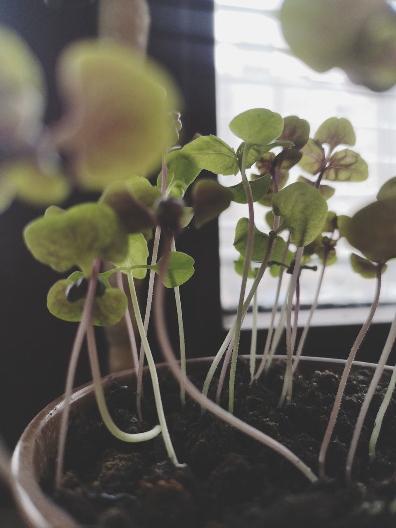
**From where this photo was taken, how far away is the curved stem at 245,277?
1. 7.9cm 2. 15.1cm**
1

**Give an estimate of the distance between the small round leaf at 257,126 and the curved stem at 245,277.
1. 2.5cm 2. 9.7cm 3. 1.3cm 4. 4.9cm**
1

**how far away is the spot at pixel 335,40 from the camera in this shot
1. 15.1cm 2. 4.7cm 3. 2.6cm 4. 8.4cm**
2

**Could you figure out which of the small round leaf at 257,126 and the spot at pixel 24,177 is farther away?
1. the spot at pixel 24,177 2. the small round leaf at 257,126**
2

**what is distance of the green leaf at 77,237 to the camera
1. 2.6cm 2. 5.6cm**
2

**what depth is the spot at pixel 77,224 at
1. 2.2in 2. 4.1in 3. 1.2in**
1

